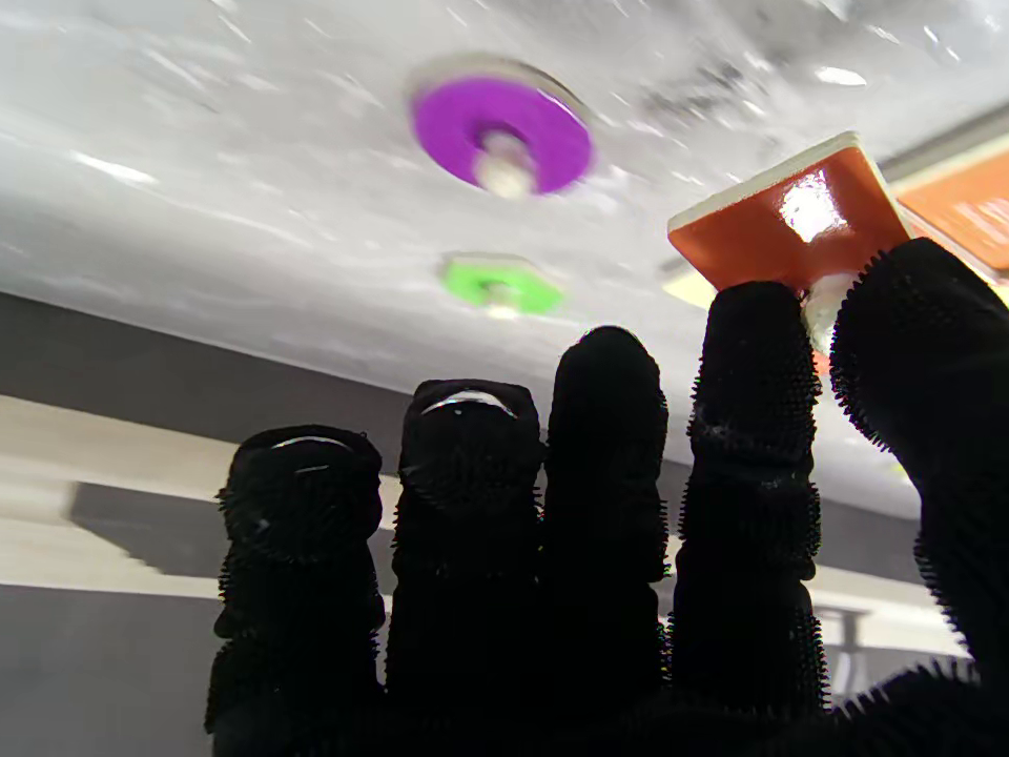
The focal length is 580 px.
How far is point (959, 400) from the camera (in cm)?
6.5
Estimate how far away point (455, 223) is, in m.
0.178
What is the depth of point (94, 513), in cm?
33.2
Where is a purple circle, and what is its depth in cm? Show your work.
Position in the image: (473, 106)
Opposite edges: (413, 121), (590, 145)
Size in pixels = sqrt((590 - 413)^2 + (145 - 121)^2) = 179 px
Actual size ≈ 4.1 cm
Depth = focal length * actual size / size in pixels = 580 * 4.1 / 179 = 13.3 cm
